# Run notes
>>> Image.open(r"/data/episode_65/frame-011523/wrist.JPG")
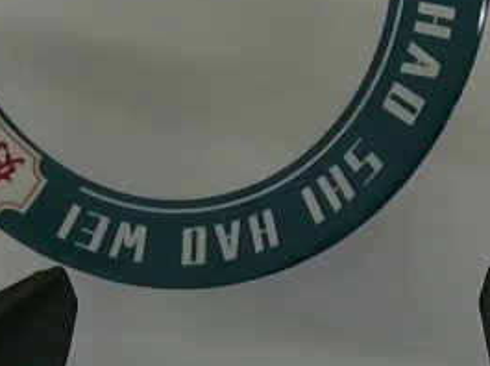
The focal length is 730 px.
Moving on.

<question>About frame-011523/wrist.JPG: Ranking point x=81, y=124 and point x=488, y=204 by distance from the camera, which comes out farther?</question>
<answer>Point x=81, y=124</answer>
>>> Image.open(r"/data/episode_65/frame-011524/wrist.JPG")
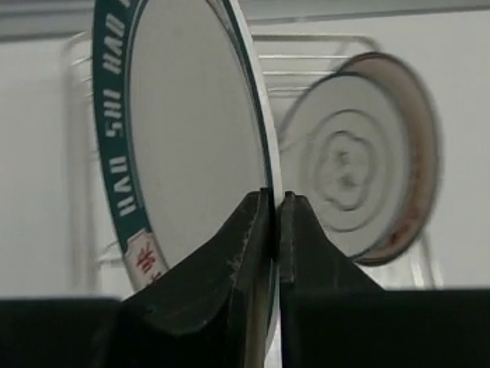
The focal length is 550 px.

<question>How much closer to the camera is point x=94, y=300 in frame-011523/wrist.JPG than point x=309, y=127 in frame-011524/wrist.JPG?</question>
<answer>30.5 centimetres</answer>
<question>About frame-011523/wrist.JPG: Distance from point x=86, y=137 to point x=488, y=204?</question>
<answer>11.8 centimetres</answer>
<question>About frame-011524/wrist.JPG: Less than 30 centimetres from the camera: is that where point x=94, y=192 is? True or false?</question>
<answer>False</answer>
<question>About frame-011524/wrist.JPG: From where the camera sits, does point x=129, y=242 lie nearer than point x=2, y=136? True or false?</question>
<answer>True</answer>
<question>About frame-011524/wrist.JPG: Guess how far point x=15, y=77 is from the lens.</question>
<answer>57.2 centimetres</answer>
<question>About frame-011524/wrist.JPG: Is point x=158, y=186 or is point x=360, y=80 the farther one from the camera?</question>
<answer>Point x=360, y=80</answer>
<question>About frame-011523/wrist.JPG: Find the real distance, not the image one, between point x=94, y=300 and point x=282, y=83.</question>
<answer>9.4 centimetres</answer>
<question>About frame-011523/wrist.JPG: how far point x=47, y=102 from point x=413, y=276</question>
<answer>11.9 centimetres</answer>
